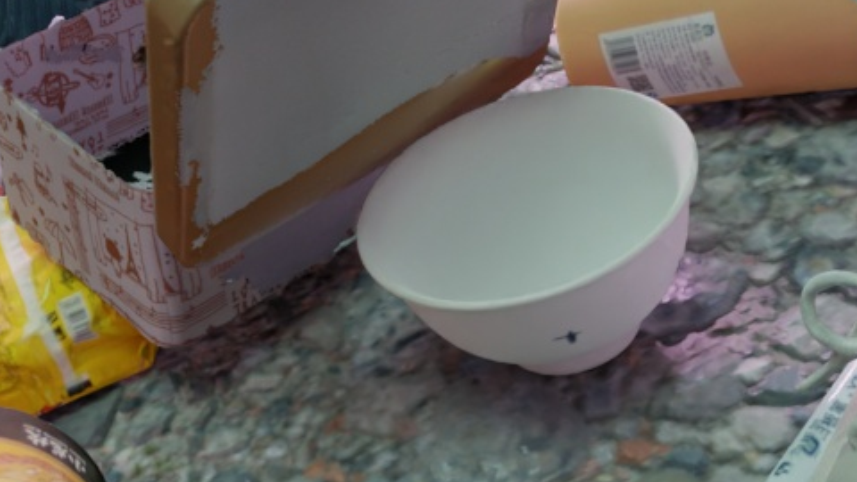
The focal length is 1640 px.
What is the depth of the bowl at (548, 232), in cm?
56.5
